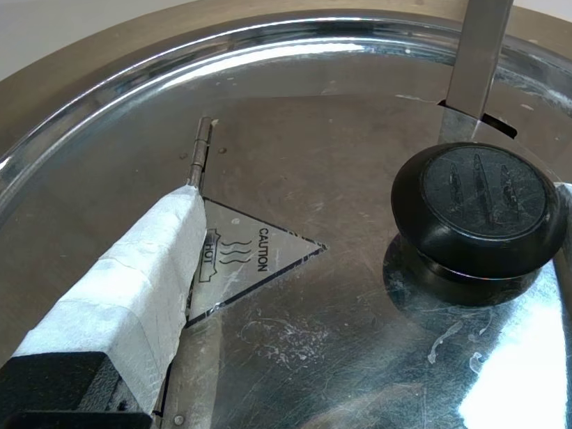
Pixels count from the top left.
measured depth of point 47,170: 16.4cm
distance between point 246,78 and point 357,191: 7.5cm
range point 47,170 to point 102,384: 10.8cm
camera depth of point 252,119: 17.3cm
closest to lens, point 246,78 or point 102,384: Point 102,384
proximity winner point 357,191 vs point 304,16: Point 357,191
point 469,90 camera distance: 16.5cm
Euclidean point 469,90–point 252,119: 8.2cm
